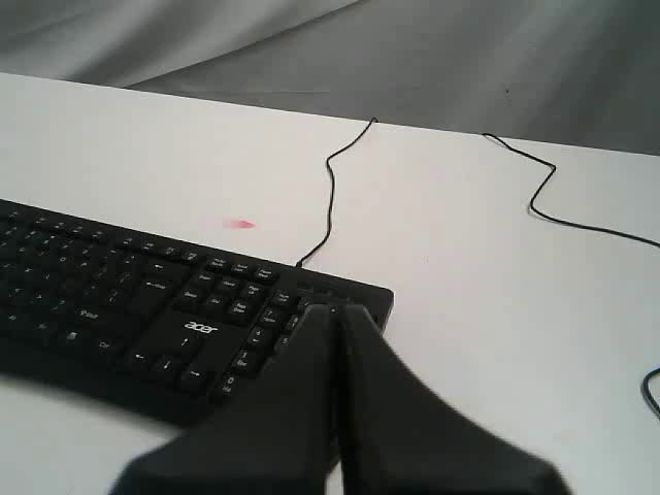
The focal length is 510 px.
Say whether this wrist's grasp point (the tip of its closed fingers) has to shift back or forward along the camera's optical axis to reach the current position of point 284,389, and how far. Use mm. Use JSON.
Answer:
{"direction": "back", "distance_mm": 42}

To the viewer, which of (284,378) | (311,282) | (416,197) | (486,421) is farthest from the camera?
(416,197)

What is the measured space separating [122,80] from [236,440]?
4.674 feet

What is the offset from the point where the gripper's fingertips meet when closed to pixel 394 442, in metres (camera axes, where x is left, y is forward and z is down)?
(-0.006, -0.059, -0.008)

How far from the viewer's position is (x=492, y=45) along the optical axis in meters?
1.142

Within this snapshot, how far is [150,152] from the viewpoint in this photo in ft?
1.983

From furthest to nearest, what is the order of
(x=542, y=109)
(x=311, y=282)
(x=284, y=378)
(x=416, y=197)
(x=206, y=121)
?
(x=542, y=109), (x=206, y=121), (x=416, y=197), (x=311, y=282), (x=284, y=378)

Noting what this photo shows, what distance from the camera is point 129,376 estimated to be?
304mm

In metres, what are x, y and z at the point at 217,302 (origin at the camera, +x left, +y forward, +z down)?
(0.078, 0.352, 0.053)

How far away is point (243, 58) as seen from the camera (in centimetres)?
125.3

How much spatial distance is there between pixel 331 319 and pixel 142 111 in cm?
67.8

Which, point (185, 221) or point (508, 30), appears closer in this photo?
point (185, 221)

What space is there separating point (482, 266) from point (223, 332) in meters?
0.231

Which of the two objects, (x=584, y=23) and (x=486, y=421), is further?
(x=584, y=23)

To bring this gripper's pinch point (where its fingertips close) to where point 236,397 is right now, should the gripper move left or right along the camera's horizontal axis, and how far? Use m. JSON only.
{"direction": "left", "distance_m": 0.054}

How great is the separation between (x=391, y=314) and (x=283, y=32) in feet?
3.204

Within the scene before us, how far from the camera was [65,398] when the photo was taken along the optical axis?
31.2 cm

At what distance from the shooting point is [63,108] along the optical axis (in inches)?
27.51

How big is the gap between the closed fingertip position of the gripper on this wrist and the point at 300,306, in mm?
235

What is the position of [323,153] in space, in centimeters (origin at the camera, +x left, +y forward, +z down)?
(0.8, 62.0, -8.9)

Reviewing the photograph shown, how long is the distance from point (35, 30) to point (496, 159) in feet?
3.934

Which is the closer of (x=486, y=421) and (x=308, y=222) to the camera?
(x=486, y=421)

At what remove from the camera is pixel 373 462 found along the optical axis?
0.183 ft

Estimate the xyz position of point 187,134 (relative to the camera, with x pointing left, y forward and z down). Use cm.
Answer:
(18.2, 65.1, -11.7)

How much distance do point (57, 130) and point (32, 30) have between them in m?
0.823

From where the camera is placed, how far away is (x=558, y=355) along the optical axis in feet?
1.180

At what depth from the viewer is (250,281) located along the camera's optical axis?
375mm
